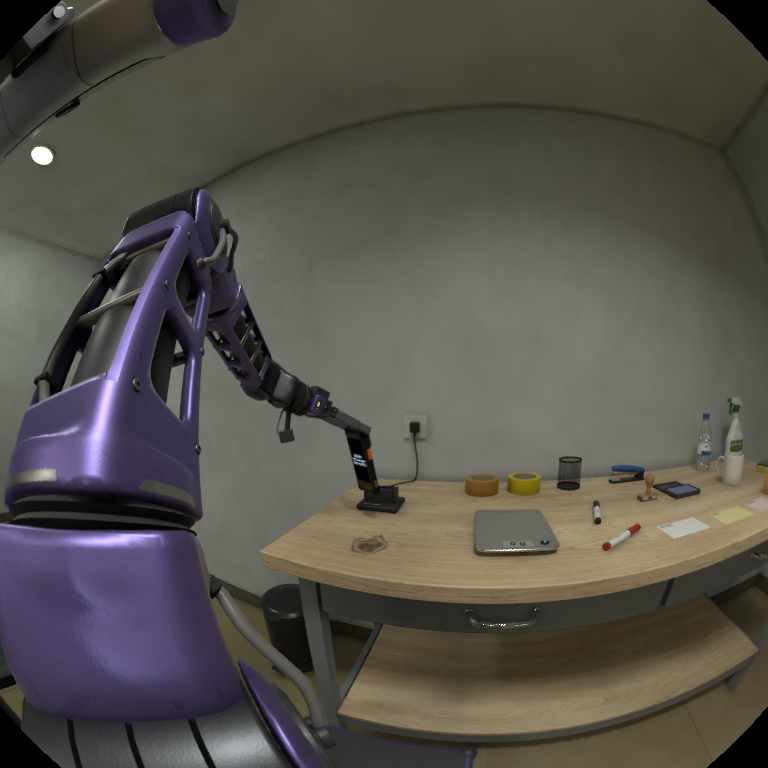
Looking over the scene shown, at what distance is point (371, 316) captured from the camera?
1.161 m

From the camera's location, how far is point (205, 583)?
6.9 cm

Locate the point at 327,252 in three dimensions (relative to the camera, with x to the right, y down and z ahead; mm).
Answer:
(-250, -581, 1234)

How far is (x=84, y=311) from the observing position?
115 millimetres

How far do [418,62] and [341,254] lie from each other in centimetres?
106.1

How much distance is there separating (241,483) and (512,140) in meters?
2.119

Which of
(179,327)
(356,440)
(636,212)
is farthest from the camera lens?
(636,212)

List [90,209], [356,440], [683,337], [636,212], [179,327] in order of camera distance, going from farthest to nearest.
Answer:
[90,209], [636,212], [683,337], [356,440], [179,327]

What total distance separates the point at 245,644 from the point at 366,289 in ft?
5.688

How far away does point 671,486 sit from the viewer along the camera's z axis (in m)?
0.605

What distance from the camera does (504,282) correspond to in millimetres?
1023

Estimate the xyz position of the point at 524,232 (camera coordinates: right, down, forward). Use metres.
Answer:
(0.555, -0.599, 1.003)

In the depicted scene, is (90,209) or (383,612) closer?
(383,612)

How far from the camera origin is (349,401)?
3.836 feet

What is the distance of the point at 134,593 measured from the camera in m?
0.047

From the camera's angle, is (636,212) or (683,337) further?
(636,212)

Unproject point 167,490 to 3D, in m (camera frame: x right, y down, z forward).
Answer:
(-0.074, 0.036, 0.080)

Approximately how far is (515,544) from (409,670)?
71.7cm

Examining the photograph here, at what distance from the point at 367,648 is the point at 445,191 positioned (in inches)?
73.61

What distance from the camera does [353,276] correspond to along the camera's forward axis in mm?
1191

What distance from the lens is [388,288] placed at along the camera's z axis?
1147 millimetres

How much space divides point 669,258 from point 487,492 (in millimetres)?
1266
